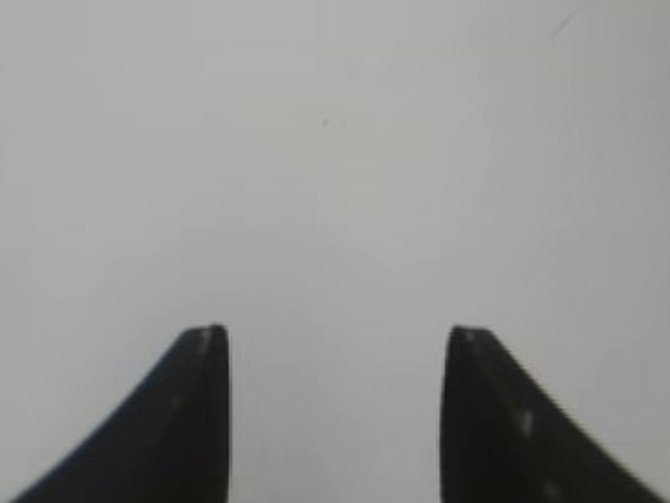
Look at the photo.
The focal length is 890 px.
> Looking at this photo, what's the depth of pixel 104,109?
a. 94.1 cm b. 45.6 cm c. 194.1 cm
b
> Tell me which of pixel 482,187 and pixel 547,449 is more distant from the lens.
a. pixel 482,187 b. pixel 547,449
a
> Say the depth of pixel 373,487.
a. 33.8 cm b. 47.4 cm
a
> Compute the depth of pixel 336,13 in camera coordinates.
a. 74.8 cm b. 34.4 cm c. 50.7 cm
c
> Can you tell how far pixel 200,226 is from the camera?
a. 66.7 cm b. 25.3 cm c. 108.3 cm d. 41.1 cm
d
